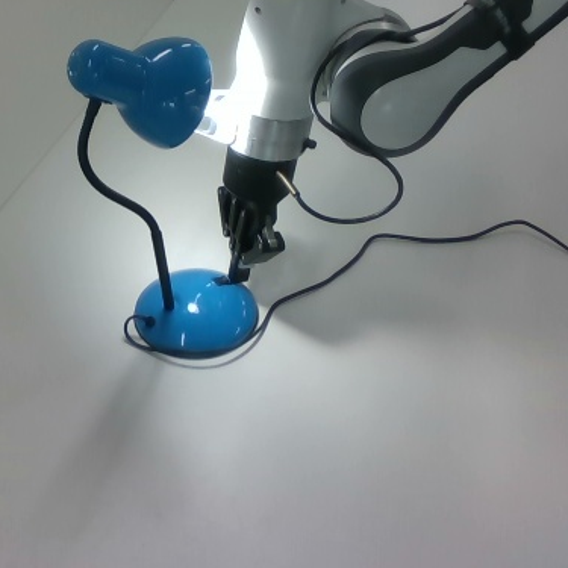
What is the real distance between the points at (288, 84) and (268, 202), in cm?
13.9
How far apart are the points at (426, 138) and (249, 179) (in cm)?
19.4
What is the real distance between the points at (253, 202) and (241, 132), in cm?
8.1
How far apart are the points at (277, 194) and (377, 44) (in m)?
0.197
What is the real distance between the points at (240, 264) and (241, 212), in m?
0.075
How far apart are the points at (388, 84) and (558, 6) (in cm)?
15.2
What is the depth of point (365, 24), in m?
0.864
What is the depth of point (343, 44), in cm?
86.1
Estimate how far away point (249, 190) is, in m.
0.946
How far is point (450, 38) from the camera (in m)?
0.777
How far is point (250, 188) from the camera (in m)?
0.944
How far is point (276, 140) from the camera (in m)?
0.903
